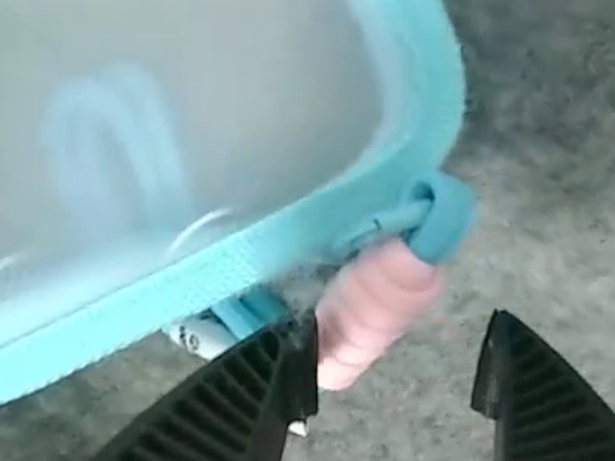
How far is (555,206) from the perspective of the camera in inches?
5.61

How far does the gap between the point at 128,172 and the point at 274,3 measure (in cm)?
5.0

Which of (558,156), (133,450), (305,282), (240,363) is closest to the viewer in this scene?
(133,450)

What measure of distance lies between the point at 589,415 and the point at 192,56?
10.2cm

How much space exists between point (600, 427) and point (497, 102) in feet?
0.222

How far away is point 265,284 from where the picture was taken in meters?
0.163

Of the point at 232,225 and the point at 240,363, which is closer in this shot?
the point at 240,363

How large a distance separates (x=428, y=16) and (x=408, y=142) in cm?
2.4

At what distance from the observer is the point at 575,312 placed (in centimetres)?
15.0

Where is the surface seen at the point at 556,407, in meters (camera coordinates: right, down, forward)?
(0.037, 0.026, 0.102)

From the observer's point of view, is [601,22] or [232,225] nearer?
[601,22]

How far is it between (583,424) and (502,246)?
0.184 ft

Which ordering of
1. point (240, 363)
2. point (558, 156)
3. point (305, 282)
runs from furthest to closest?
point (305, 282) > point (558, 156) > point (240, 363)

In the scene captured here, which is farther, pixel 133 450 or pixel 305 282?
pixel 305 282

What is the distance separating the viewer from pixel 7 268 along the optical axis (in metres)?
0.174

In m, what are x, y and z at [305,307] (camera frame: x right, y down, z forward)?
(0.000, 0.018, 0.163)

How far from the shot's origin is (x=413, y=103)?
0.449ft

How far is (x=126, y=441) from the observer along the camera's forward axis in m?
0.097

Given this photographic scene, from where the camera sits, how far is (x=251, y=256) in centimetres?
14.0

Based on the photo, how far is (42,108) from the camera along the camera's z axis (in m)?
0.158

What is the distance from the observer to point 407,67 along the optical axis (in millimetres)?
137

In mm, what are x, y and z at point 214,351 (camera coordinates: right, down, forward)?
(-22, 29, 170)

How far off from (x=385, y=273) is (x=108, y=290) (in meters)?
0.073
